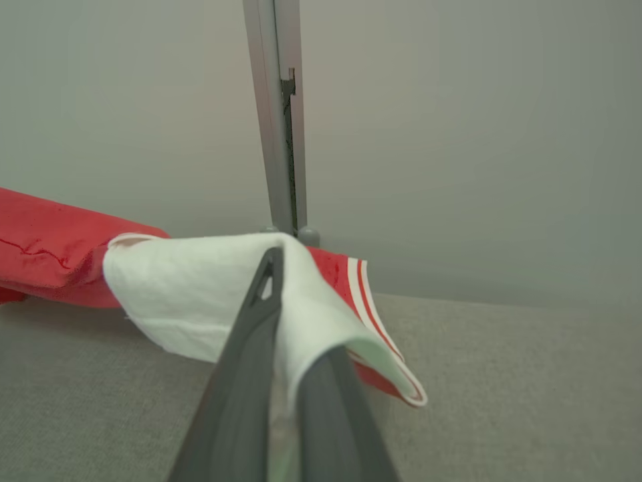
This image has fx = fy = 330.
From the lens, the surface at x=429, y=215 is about 51.4 cm away.
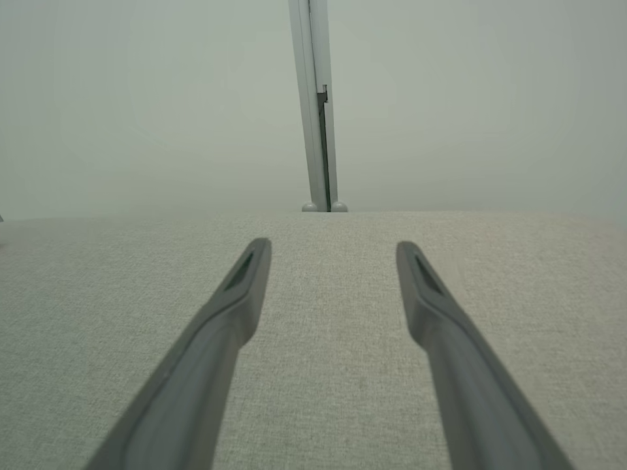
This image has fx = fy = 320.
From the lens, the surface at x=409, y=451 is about 17.6 cm away.
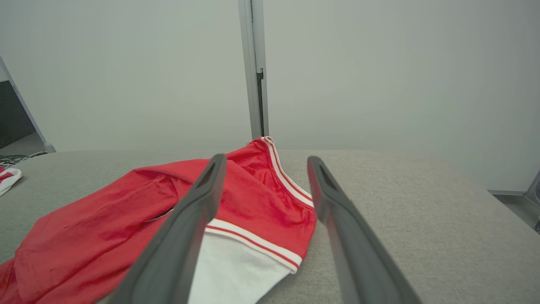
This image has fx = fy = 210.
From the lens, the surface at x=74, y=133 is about 86.0 cm away.
